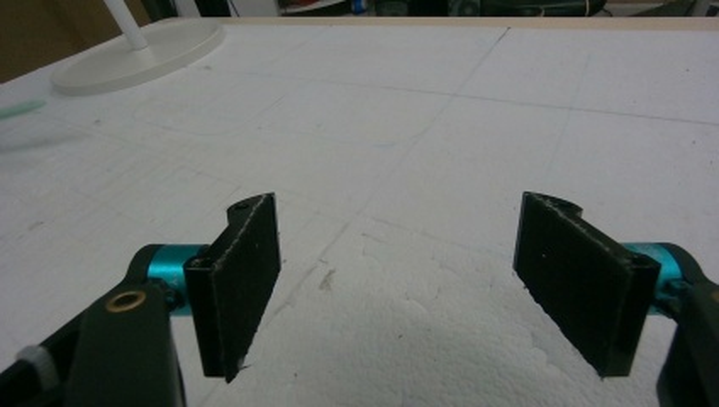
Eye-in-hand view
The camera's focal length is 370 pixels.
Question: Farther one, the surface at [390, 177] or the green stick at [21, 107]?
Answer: green stick at [21, 107]

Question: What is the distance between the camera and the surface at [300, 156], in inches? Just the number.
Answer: 9.1

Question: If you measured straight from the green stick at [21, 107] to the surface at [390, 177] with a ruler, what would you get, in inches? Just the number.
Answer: 17.8

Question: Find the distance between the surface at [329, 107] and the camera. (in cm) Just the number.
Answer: 27.2

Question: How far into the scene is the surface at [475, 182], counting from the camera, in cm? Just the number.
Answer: 18.5

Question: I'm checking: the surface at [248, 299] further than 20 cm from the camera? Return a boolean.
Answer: false

